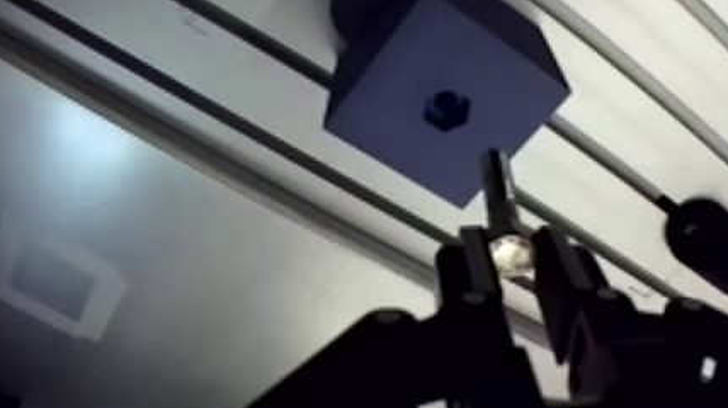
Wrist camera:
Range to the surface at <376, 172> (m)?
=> about 0.370 m
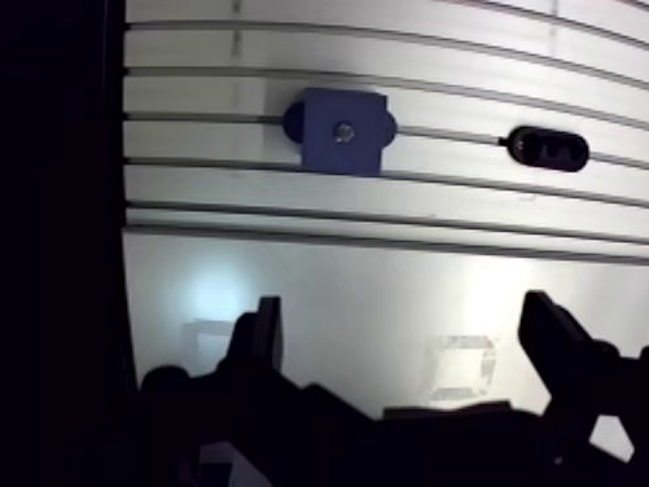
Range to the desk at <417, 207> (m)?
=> about 0.546 m
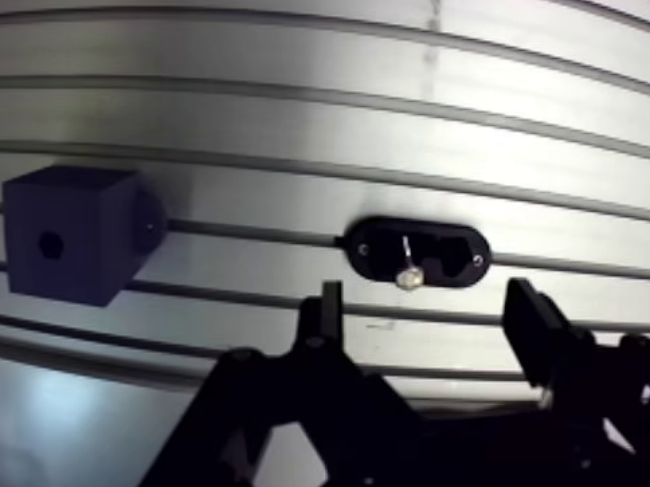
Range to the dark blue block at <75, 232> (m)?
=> about 0.287 m
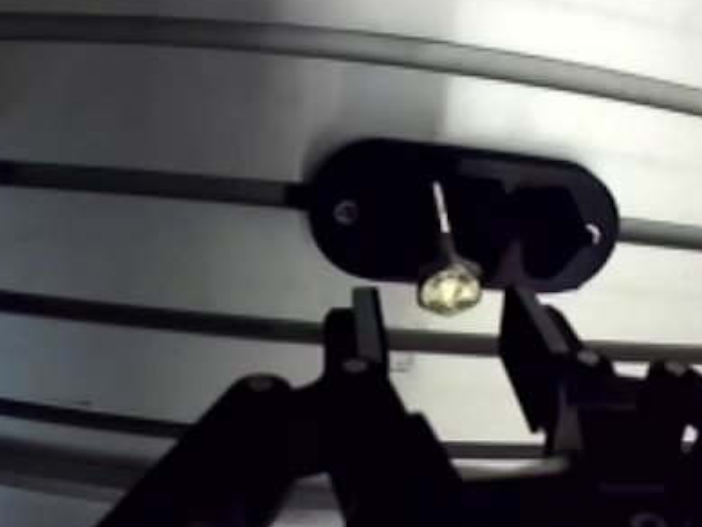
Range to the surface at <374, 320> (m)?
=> about 0.158 m
